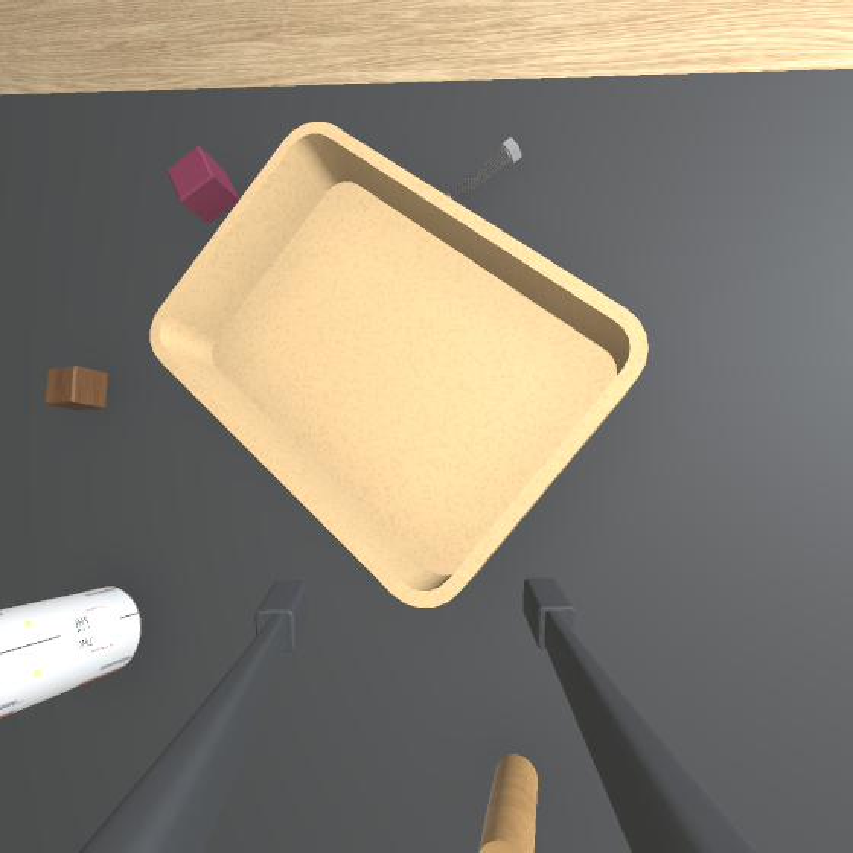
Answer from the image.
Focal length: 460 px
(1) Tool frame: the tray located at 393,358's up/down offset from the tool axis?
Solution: up 2.5 in
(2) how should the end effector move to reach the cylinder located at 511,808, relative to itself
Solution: right 1.5 in, down 4.8 in and forward 1.9 in
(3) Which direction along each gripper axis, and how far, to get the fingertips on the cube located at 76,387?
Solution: left 9.0 in, up 1.7 in and forward 7.8 in
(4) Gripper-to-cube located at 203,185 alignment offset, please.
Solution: left 5.4 in and up 6.9 in
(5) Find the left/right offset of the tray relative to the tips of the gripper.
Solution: left 0.5 in
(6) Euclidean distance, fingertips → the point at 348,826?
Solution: roughly 8.3 in
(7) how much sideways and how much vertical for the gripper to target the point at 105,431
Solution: left 8.7 in and up 0.5 in
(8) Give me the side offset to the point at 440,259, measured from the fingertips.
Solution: right 0.6 in
